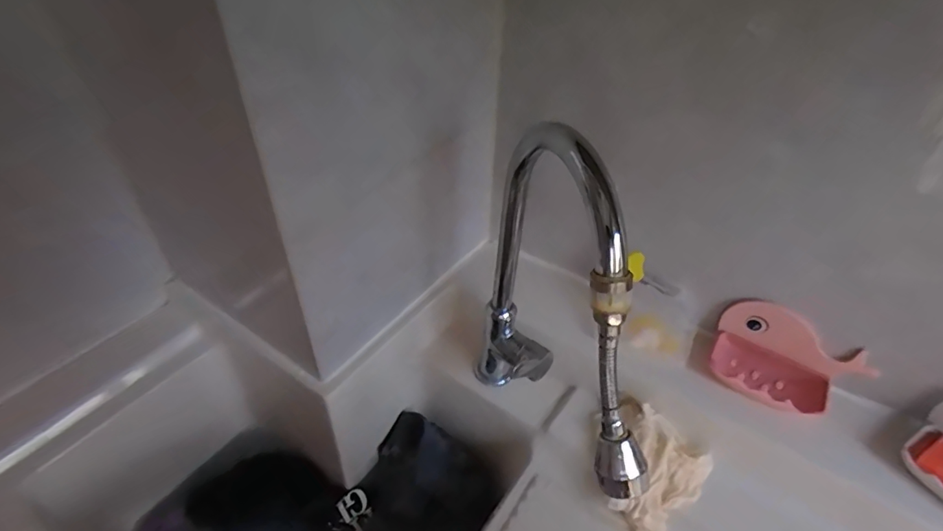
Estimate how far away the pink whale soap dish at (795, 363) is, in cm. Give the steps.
Edges: (733, 303), (878, 376)
Physical size ≈ 18.4 cm
Size in pixels = √((878 − 733)² + (376 − 303)²) = 162 px
Focal length ≈ 510 px
Distance = focal length × physical size ÷ size in pixels = 510 × 18.4 ÷ 162 = 57.9 cm
